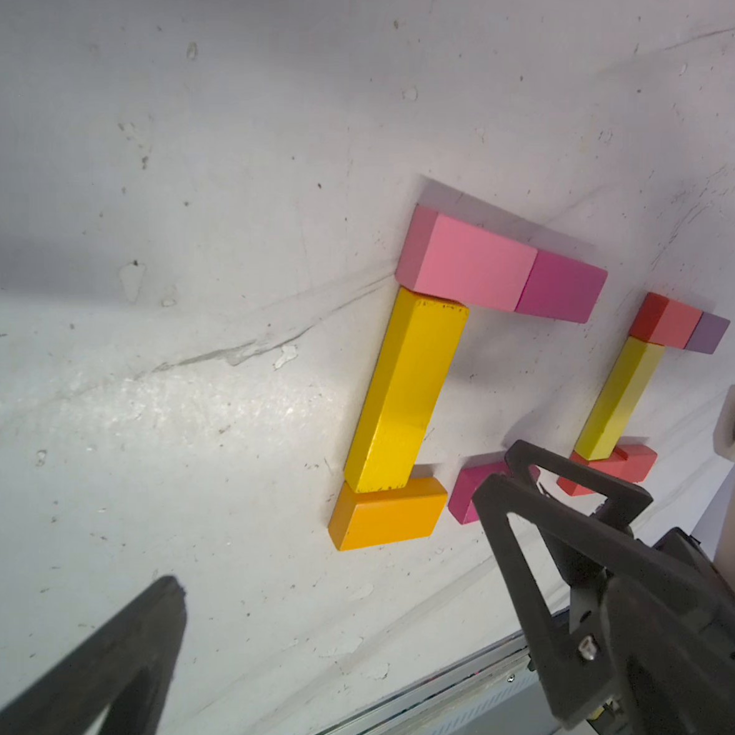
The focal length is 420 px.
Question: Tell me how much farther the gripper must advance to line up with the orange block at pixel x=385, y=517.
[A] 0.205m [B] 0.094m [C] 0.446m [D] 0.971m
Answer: B

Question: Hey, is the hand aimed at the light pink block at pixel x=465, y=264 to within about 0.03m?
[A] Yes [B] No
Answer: B

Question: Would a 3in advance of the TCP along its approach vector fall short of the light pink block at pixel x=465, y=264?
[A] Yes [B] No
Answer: A

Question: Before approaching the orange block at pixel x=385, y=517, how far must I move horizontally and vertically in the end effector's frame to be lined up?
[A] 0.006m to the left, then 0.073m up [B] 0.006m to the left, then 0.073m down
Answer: B

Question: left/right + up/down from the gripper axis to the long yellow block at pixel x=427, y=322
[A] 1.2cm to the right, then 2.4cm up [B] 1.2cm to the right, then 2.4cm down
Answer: A

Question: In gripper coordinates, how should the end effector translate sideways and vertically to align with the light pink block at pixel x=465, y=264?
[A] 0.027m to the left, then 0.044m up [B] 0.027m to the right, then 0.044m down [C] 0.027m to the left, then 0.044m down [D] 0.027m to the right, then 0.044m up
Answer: D

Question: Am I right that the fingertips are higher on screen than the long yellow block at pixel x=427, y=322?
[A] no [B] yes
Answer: A

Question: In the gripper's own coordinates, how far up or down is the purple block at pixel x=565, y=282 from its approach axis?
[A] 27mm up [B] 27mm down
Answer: A

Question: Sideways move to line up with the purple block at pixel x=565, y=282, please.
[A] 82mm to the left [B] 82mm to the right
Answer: B

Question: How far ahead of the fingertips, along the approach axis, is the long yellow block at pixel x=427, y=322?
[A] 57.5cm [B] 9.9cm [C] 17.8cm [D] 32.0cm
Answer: B

